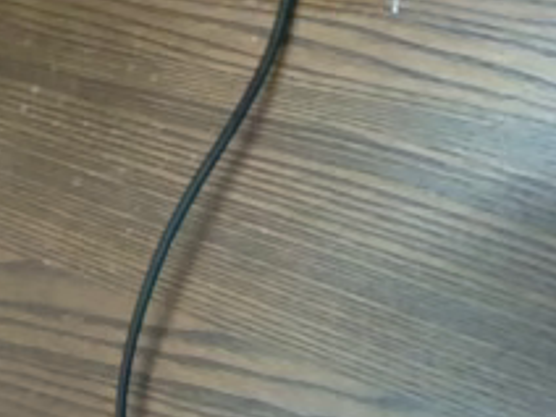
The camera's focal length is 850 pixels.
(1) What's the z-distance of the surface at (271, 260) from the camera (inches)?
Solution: Close to 13.6 inches.
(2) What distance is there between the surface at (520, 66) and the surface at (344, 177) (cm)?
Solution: It's about 7.4 centimeters.
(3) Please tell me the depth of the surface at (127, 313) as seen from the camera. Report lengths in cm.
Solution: Roughly 37.5 centimeters from the viewpoint.
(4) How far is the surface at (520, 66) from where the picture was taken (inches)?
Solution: About 12.0 inches.
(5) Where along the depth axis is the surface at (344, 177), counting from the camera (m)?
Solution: Roughly 0.332 meters from the viewpoint.
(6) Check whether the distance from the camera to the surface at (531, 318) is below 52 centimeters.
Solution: Yep.
